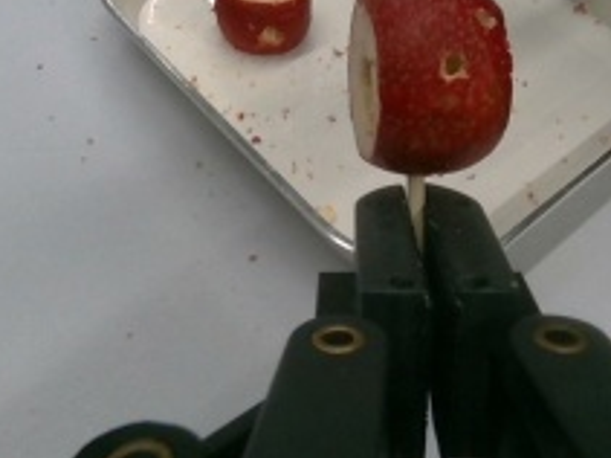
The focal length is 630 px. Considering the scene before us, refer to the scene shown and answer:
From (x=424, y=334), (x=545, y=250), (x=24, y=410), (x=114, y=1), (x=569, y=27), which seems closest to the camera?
(x=424, y=334)

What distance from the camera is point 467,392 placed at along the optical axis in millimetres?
73

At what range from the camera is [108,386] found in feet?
0.453

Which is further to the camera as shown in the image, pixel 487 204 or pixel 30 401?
pixel 487 204

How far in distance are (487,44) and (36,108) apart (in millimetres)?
145

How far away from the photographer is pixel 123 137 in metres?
0.176

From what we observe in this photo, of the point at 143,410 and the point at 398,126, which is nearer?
the point at 398,126

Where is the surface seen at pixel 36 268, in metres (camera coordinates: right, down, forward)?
(-0.063, 0.009, 0.153)

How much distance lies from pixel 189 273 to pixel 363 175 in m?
0.052

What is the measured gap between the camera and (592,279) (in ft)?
0.516

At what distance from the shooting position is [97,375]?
5.48 inches

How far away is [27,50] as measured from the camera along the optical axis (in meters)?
0.194

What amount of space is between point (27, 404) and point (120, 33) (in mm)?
118

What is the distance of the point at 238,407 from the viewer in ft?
0.448

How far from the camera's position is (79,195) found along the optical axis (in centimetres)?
16.5

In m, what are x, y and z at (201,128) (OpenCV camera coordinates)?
(-0.029, -0.028, 0.180)
